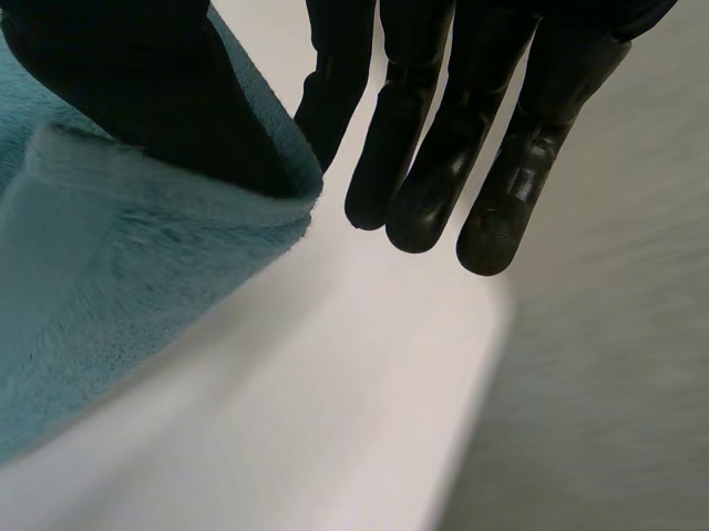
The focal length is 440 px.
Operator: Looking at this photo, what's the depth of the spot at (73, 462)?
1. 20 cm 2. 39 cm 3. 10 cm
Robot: 1. 20 cm
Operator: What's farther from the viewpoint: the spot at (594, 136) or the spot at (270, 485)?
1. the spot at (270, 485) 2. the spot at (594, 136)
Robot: 2. the spot at (594, 136)
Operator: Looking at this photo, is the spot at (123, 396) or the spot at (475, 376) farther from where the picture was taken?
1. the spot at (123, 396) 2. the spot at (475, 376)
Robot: 2. the spot at (475, 376)
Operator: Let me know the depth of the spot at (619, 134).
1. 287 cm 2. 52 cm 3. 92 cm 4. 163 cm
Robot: 2. 52 cm
